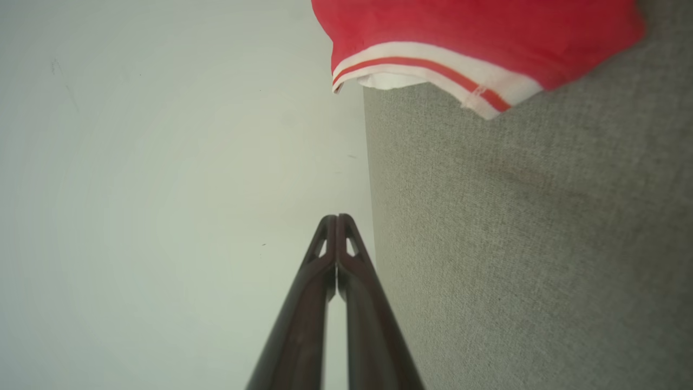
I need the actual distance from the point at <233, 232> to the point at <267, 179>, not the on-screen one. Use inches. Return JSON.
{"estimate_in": 5.3}
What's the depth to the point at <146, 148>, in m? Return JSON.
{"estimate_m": 0.464}
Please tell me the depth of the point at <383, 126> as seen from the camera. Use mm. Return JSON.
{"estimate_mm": 287}
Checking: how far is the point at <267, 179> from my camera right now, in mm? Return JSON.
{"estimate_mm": 521}
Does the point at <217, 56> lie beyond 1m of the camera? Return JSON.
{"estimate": false}
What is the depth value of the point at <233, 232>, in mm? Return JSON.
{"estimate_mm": 551}
